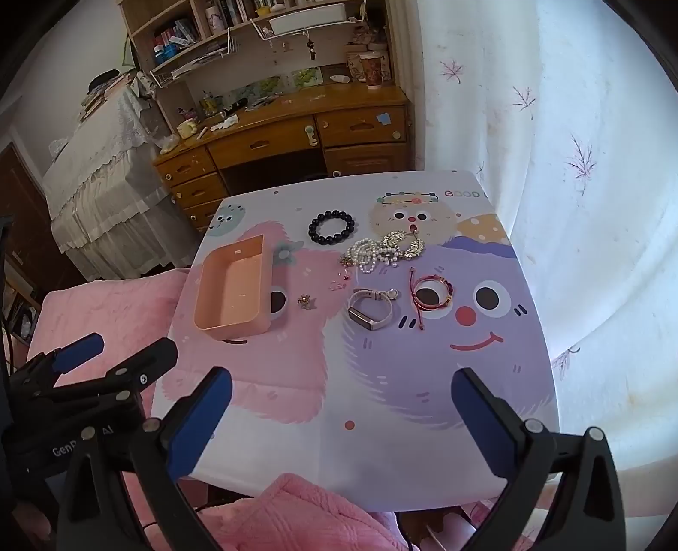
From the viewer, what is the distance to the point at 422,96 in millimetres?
577

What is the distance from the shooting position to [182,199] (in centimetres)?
118.0

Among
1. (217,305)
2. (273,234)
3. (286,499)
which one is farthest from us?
(273,234)

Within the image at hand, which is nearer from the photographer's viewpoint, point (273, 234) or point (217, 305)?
point (217, 305)

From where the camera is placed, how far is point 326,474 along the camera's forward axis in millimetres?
264

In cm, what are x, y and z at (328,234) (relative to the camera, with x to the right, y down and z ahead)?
(-2.1, -8.0, 50.7)

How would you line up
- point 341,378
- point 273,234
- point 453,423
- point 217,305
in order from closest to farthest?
point 453,423, point 341,378, point 217,305, point 273,234

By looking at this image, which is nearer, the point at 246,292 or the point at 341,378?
the point at 341,378

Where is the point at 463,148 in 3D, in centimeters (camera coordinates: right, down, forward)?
(32.0, -33.5, 56.8)

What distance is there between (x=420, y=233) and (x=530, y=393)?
0.33 metres

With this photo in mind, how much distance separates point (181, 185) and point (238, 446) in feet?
4.14

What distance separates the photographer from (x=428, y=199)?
0.52 m

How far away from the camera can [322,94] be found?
96.9cm

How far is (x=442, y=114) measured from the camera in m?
0.52

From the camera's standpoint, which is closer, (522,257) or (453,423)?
(453,423)

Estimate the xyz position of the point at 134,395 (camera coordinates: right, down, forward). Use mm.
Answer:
(-83, 46, 73)

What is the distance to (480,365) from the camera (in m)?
0.31

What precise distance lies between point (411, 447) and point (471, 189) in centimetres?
53.1

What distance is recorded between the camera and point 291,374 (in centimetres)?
35.4

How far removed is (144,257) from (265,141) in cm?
117.7

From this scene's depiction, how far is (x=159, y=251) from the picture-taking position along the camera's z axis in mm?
1373

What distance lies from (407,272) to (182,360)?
429 millimetres
